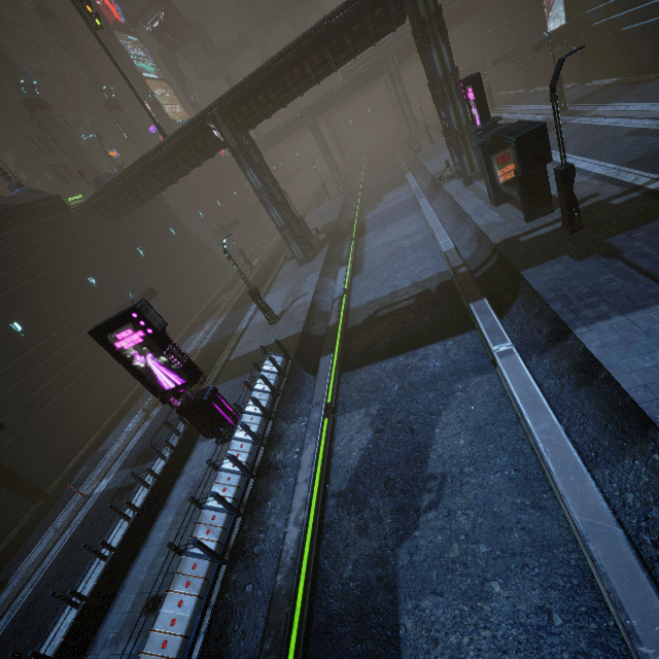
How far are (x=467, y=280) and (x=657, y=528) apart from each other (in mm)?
10019

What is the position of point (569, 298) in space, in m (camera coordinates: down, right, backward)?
(-0.95, 7.29, -9.98)

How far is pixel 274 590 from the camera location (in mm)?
7785

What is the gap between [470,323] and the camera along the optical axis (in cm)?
1301

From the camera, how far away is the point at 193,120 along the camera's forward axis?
21.7 meters

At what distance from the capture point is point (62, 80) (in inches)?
1636

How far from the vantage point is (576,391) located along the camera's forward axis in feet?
27.7

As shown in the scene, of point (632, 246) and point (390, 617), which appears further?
point (632, 246)

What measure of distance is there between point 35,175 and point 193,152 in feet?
82.4

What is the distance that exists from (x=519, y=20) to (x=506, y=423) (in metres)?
48.6

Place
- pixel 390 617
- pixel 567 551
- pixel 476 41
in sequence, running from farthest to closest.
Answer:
pixel 476 41 > pixel 390 617 > pixel 567 551

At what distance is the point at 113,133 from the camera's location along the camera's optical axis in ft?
152

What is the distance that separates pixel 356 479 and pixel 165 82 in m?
78.1

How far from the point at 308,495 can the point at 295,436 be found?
308 centimetres

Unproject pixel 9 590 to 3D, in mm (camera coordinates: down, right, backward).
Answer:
(9661, -11833, -12195)

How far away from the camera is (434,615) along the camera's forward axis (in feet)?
21.6

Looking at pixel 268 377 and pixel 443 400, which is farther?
pixel 268 377

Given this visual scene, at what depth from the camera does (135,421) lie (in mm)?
18797

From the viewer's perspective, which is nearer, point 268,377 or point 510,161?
point 268,377

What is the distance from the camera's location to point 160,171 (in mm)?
23891

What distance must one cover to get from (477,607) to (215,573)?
6103 mm

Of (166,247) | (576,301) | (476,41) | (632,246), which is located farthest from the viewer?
(476,41)

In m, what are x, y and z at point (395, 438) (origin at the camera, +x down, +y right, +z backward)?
(3.44, 2.10, -10.44)
